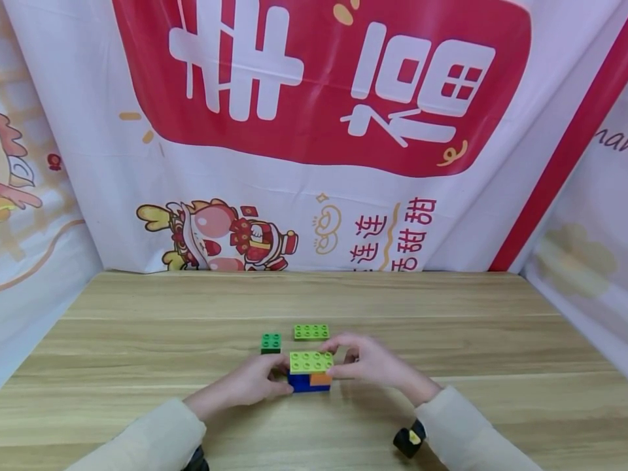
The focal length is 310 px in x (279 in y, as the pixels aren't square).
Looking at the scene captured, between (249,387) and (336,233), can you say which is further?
(336,233)

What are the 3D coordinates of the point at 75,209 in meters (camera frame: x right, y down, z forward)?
(-0.476, -0.057, 0.633)

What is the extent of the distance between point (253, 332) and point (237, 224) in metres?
0.256

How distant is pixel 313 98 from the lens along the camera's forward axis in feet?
1.762

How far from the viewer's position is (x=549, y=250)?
0.727 m

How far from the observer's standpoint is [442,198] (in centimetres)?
67.0

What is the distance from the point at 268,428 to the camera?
0.441 metres

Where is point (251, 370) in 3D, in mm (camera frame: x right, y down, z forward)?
(-85, 203, 429)

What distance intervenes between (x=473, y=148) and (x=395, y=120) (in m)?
0.171

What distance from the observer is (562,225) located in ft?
2.256

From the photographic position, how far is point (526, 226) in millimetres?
735

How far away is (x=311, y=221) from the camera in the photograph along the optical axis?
0.685m

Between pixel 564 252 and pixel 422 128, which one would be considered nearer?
pixel 422 128

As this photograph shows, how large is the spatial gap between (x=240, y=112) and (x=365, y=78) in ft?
0.727

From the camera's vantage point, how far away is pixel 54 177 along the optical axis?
594 mm

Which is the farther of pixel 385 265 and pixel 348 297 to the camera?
pixel 385 265

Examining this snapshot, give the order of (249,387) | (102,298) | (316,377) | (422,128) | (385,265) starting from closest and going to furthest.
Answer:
(249,387) < (316,377) < (422,128) < (102,298) < (385,265)

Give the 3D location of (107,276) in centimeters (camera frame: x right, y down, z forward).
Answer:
(-46.1, 10.1, 70.7)

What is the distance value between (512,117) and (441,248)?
336mm

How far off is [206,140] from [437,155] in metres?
0.438

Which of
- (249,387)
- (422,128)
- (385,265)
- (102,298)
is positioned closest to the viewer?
(249,387)

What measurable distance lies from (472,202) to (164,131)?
2.082 feet

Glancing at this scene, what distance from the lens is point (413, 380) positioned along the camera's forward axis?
389 millimetres
